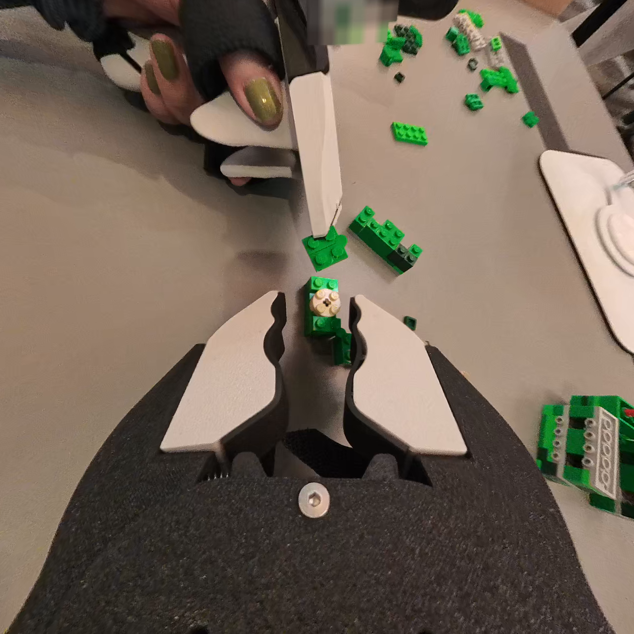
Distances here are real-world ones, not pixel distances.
### Find the distance between point (14, 449) and point (454, 570).
Looks like 151 millimetres.

### Okay, point (454, 570) versus point (245, 315): which one's closer to the camera?
Point (454, 570).

### Answer this for the image: point (458, 83) closer to the camera than point (14, 449)?
no

### Measure how much further back point (587, 322) is relative to point (201, 219).
About 90 millimetres.

### How far back from the lens is point (597, 130)?
Its depth is about 359 millimetres.

### What distance is there between point (458, 83) and point (587, 322)?
My estimate is 269 millimetres.

